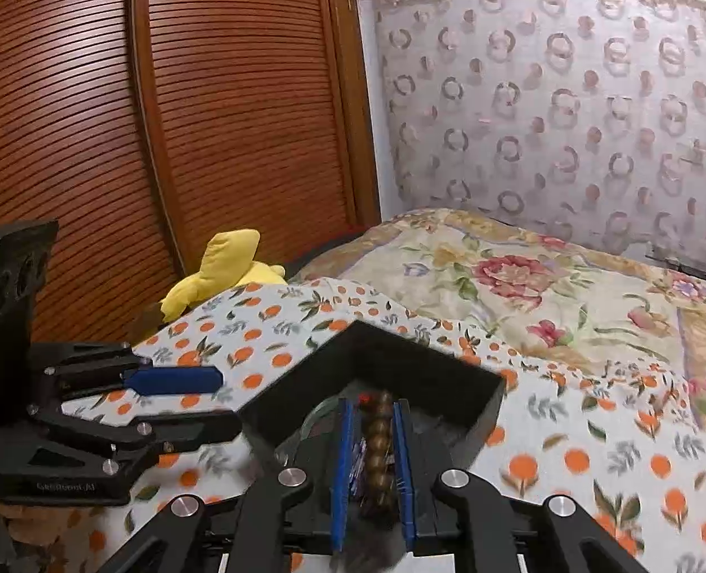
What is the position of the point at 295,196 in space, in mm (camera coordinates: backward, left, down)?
(-1135, 195, -305)

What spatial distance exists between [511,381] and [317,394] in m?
0.163

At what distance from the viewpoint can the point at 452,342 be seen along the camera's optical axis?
671 mm

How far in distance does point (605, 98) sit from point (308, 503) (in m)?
2.022

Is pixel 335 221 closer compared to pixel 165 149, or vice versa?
pixel 165 149

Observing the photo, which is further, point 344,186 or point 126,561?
point 344,186

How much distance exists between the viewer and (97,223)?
67.0 centimetres

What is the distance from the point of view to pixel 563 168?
5.140 feet

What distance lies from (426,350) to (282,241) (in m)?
0.957

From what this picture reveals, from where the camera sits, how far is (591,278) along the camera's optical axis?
35.94 inches

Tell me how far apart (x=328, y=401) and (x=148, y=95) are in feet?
2.764

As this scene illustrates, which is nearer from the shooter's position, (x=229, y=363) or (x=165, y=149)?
(x=229, y=363)

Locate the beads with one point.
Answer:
(380, 441)

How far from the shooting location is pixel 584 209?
1.578 metres

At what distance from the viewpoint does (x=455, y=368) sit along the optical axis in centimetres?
22.1

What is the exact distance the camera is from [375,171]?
2.206 metres

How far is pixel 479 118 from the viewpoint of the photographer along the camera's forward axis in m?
1.736

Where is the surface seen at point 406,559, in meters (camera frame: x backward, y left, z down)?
(-0.153, -0.029, 0.156)

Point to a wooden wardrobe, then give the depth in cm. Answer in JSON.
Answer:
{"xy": [148, 114], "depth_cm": 67.0}

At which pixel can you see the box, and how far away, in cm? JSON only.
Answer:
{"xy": [369, 351], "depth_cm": 27.5}
